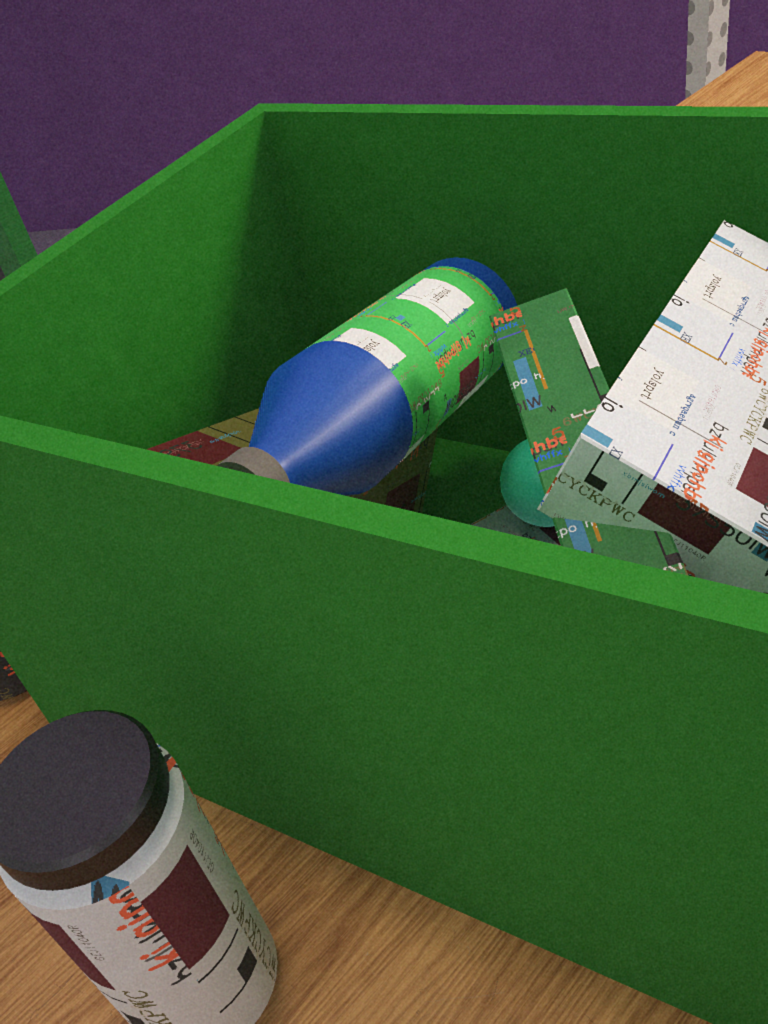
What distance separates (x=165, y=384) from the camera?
509 mm

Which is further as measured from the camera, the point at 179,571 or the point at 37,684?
the point at 37,684

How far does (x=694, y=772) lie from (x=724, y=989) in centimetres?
12.6

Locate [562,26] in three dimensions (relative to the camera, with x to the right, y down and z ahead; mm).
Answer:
(499, -1358, 2640)

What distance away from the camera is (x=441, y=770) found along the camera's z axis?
0.321 metres

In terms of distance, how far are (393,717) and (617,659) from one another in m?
0.099

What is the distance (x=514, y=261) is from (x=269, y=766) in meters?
0.299

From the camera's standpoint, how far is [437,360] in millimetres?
427

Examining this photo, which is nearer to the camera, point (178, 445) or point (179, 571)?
point (179, 571)

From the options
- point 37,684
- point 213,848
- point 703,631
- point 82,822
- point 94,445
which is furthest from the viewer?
point 37,684

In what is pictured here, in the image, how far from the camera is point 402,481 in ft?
1.768

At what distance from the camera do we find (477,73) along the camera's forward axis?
2.768m

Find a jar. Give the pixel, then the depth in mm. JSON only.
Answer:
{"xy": [131, 874], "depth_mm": 288}

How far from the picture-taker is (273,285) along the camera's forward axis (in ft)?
1.882

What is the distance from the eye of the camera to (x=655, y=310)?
0.496 meters

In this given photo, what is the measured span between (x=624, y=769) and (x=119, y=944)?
170 mm

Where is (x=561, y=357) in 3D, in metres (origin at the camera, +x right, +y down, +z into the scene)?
(0.069, -0.060, 0.364)

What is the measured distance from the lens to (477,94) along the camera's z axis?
9.214 feet
